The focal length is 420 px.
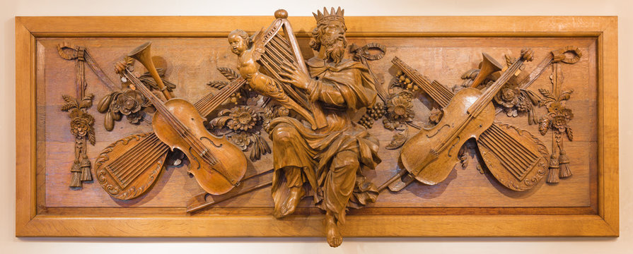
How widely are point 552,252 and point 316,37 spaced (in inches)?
48.7

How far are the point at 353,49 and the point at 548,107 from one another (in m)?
0.80

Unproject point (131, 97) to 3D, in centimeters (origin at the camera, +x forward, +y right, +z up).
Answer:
(159, -71, 11)

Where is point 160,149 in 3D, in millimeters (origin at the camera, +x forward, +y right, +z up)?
(1571, -591, -84)

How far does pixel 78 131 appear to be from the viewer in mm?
1598

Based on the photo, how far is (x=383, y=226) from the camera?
1.58 meters

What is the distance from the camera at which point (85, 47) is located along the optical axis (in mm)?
1629

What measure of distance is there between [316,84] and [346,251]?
2.17 ft

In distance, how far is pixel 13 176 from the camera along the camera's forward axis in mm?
1637

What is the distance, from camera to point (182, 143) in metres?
1.52

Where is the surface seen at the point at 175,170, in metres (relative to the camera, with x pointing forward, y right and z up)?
(1.61, -0.54, -0.17)

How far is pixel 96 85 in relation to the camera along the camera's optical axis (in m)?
1.63

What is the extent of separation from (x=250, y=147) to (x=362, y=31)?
24.6 inches

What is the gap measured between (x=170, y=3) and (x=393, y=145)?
1.05 m

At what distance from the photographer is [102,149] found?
161 centimetres

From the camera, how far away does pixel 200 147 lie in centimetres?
150

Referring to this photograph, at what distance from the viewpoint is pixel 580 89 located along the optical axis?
1.65m

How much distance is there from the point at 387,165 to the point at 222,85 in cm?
71
